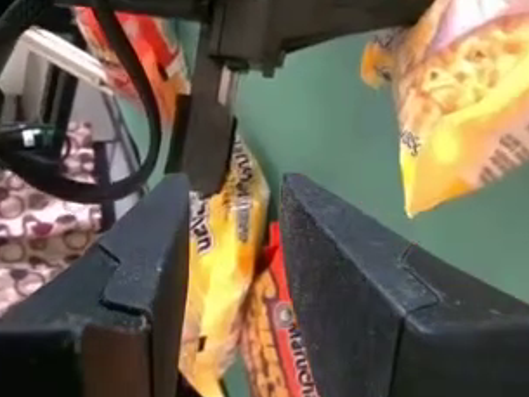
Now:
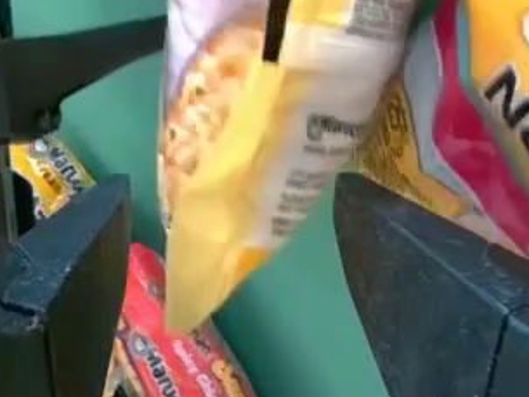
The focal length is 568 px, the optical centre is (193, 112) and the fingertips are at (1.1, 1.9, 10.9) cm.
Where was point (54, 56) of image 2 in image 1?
[312, 4]
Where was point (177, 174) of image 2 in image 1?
[430, 105]
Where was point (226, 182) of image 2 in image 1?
[472, 124]
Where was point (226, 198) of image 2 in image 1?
[466, 134]
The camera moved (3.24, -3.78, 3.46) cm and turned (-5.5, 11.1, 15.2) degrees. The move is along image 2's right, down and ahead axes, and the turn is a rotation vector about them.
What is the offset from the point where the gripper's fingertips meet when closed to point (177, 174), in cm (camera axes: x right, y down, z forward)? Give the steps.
Same point in image 1: (430, 105)
Lens distortion: small
Without the rotation = (430, 105) rotated by (5.5, -11.1, -15.2) degrees = (295, 8)
Shift in y = 8 - 174 = -166 px
Pixels from centre = 8 - 112 = -104 px
Depth = (focal length · move down - pixels from centre · move ahead) / shift = (568 · (-3.78) - (-104) · 3.46) / (-166) = (-2147.04 - (-359.84)) / (-166) = -1787.2 / (-166) = 10.8 cm
Right of the camera = (x - centre x) · depth / focal length = (177 - 193) · 10.8 / 568 = -0.3 cm
Down from the camera = (y - centre y) · depth / focal length = (174 - 112) · 10.8 / 568 = 1.2 cm
Offset = (right, down, depth) - fingertips = (-0.3, 1.2, 10.8) - (1.1, 1.9, 10.9) = (-1.4, -0.7, -0.1) cm
Is that point where the fingertips would close? yes
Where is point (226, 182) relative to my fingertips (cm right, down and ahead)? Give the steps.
Same point in image 1: (472, 124)
Lens distortion: small
Without the rotation = (472, 124) rotated by (5.5, -11.1, -15.2) degrees = (336, 16)
Shift in y = 16 - 182 = -166 px
Pixels from centre = 16 - 112 = -96 px
Depth = (focal length · move down - pixels from centre · move ahead) / shift = (568 · (-3.78) - (-96) · 3.46) / (-166) = (-2147.04 - (-332.16)) / (-166) = -1814.88 / (-166) = 10.9 cm
Right of the camera = (x - centre x) · depth / focal length = (226 - 193) · 10.9 / 568 = 0.6 cm
Down from the camera = (y - centre y) · depth / focal length = (182 - 112) · 10.9 / 568 = 1.3 cm
Offset = (right, down, depth) - fingertips = (0.6, 1.3, 10.9) - (1.1, 1.9, 10.9) = (-0.5, -0.6, 0.0) cm
Is that point where the fingertips would close? yes
